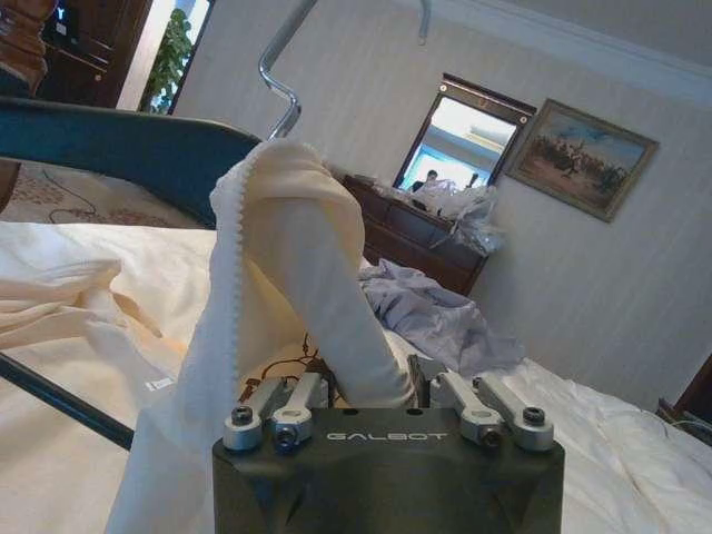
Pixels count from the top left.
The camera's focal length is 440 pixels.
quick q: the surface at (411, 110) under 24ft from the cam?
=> Yes.
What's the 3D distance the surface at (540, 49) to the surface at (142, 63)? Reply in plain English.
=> The estimated distance from the surface at (142, 63) to the surface at (540, 49) is 13ft.
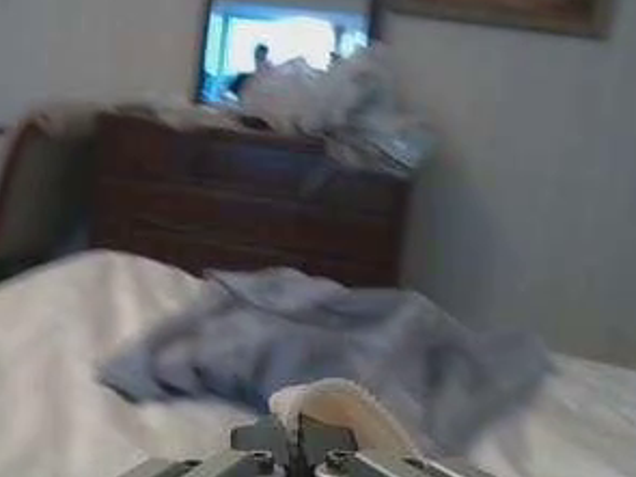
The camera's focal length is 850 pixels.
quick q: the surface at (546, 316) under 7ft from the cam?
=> No.
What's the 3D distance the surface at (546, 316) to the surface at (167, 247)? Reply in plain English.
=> The estimated distance from the surface at (167, 247) to the surface at (546, 316) is 5ft.
